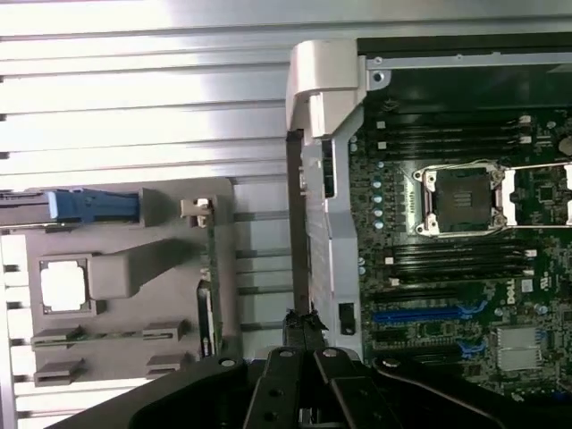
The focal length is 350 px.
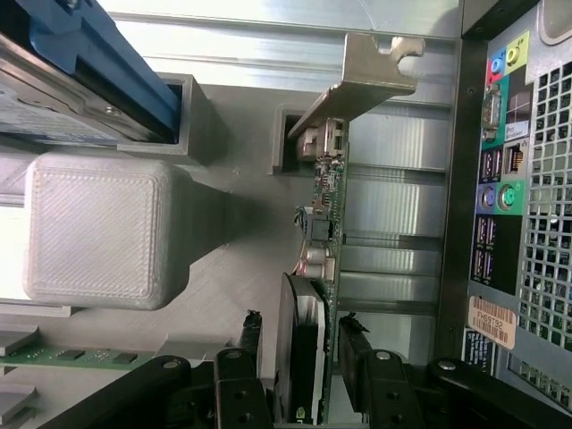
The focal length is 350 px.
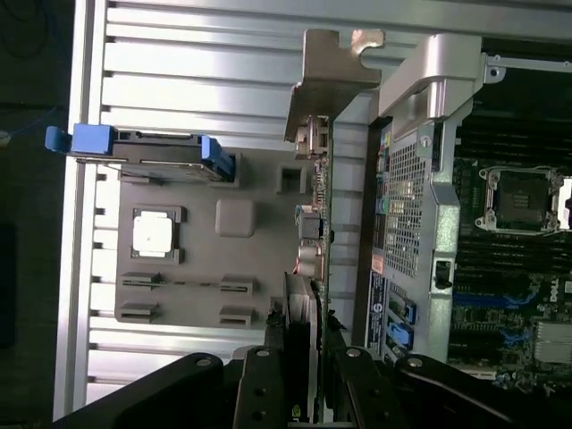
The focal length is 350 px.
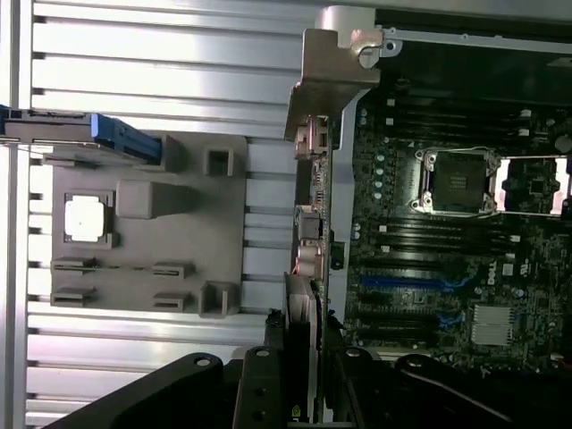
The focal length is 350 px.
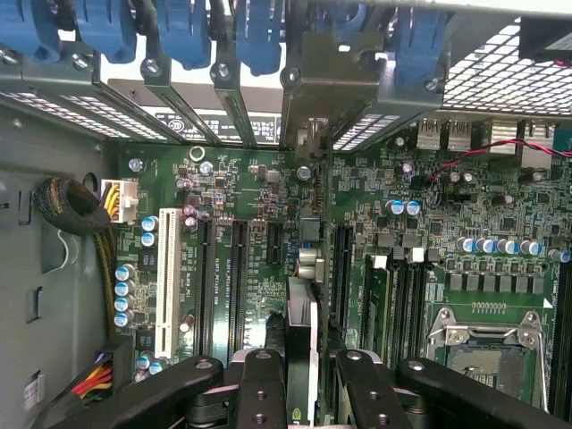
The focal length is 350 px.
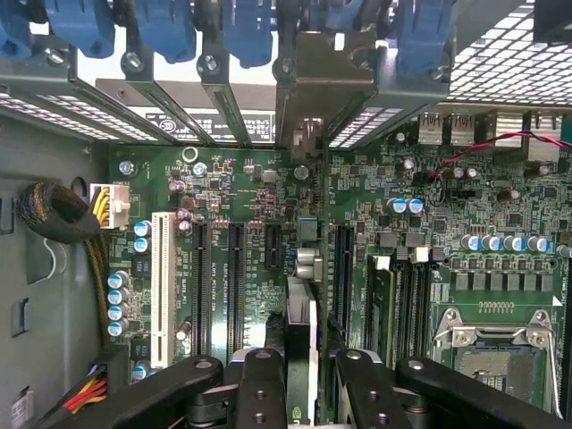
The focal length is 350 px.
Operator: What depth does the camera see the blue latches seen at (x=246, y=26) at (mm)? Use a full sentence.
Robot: The blue latches seen at (x=246, y=26) have a depth from the camera of 82 millimeters.
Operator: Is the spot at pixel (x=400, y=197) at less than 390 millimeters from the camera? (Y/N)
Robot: Y
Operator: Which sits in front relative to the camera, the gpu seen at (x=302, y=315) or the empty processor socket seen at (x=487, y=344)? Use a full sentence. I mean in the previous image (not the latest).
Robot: Between the empty processor socket seen at (x=487, y=344) and the gpu seen at (x=302, y=315), the nearer to the camera turns out to be the gpu.
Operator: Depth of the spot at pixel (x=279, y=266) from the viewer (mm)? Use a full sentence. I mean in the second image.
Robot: The distance between the lens and the spot at pixel (x=279, y=266) is 208 millimeters.
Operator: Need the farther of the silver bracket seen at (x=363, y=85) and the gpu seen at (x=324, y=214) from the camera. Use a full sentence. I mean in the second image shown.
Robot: Between the silver bracket seen at (x=363, y=85) and the gpu seen at (x=324, y=214), the object deeper in the scene is the gpu.
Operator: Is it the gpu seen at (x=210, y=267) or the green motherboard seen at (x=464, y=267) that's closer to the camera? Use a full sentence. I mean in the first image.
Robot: Measured from the camera, the closer of the gpu seen at (x=210, y=267) and the green motherboard seen at (x=464, y=267) is the gpu.
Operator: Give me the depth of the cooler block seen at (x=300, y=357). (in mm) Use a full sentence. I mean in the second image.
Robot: Along the camera's viewing axis, the cooler block seen at (x=300, y=357) is 130 millimeters out.
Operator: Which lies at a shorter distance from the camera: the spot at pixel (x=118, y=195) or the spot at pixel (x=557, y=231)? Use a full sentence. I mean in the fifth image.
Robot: When the spot at pixel (x=118, y=195) and the spot at pixel (x=557, y=231) are compared by distance to the camera, the closer is the spot at pixel (x=118, y=195).
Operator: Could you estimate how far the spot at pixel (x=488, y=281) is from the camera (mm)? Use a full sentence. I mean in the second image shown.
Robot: The spot at pixel (x=488, y=281) sits 179 millimeters from the camera.
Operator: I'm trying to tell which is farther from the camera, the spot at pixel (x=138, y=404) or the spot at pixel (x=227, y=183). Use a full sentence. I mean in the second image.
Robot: For the spot at pixel (x=138, y=404) versus the spot at pixel (x=227, y=183), the deeper object is the spot at pixel (x=227, y=183).
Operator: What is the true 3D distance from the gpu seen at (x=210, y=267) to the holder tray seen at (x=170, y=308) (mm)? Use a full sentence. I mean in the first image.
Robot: Measured point to point, the gpu seen at (x=210, y=267) and the holder tray seen at (x=170, y=308) are 113 millimeters apart.
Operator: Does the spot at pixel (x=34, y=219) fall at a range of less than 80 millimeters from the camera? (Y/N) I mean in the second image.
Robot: Y
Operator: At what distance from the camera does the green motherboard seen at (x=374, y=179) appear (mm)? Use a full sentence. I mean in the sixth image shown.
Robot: The camera's distance to the green motherboard seen at (x=374, y=179) comes out to 206 millimeters.
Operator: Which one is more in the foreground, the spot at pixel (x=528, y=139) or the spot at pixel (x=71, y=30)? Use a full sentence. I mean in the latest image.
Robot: Weighing the spot at pixel (x=528, y=139) against the spot at pixel (x=71, y=30) for camera distance, the nearer is the spot at pixel (x=71, y=30).
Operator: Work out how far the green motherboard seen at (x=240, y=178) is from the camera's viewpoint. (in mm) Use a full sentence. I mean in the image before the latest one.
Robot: In camera coordinates, the green motherboard seen at (x=240, y=178) has a depth of 212 millimeters.
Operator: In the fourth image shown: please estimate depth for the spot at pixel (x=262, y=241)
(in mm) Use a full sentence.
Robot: The distance between the lens and the spot at pixel (x=262, y=241) is 414 millimeters.
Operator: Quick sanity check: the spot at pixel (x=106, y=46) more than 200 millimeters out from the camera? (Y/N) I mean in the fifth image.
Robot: N
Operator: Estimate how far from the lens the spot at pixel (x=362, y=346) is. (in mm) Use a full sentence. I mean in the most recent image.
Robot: The spot at pixel (x=362, y=346) is at a depth of 208 millimeters.
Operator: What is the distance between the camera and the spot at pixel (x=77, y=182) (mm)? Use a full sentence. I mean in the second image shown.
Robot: From the look of it, the spot at pixel (x=77, y=182) is 63 millimeters from the camera.
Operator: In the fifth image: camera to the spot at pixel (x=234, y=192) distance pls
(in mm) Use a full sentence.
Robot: From where the picture was taken, the spot at pixel (x=234, y=192) is about 212 millimeters away.
